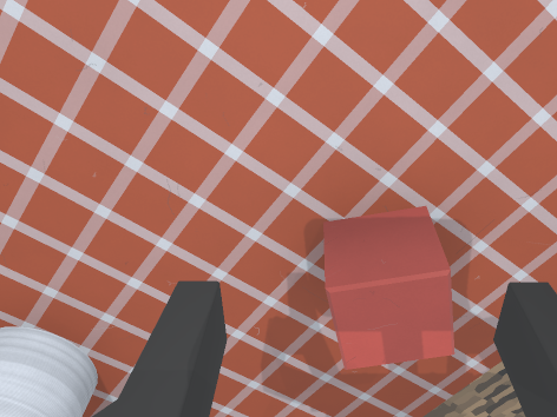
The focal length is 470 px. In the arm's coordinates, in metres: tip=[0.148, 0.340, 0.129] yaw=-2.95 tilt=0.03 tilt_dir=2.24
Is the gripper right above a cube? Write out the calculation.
Cube: pixel (388, 288)
Going straight down, the gripper lands at: (341, 135)
Error right in the image ~ 0.017 m
Error up in the image ~ -0.041 m
Image right, in the arm's axes = (cos(yaw), sin(yaw)) = (cos(-2.95), sin(-2.95)) = (-0.982, -0.190)
Image up, in the arm's axes = (-sin(yaw), cos(yaw)) = (0.190, -0.982)
Move = error right * image right + error up * image up = 0.017 * (-0.982, -0.190) + (-0.041) * (0.190, -0.982) = (-0.024, 0.037) m
New position = tip + move = (0.148, 0.340) + (-0.024, 0.037) = (0.124, 0.377) m
Length of the move = sqrt((-0.024)**2 + 0.037**2) = 0.044 m
Lined up (within 0.02 m)? 0.044 >= 0.02, so no
